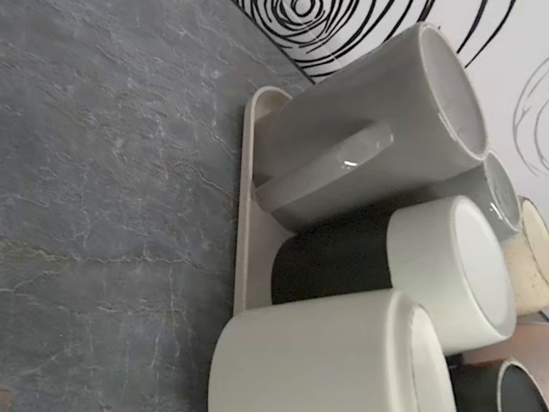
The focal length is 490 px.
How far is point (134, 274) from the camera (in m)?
0.23
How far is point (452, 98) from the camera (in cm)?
24.4
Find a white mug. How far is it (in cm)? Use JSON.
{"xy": [327, 383], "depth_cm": 17.5}
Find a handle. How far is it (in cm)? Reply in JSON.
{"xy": [283, 190], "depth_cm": 27.6}
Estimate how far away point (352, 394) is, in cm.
17.0
